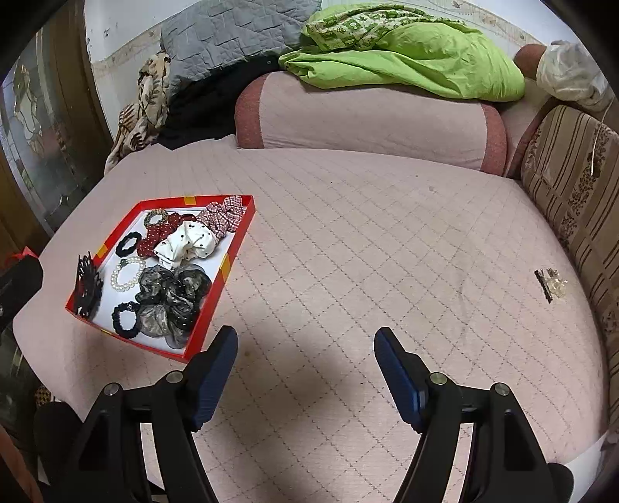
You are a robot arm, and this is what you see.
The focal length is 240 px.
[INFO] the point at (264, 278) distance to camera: 0.29 metres
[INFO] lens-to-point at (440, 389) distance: 0.06 metres
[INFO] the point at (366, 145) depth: 0.54 metres
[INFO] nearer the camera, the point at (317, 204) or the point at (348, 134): the point at (317, 204)
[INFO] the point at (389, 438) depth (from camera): 0.16 metres
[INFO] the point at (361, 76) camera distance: 0.42 metres
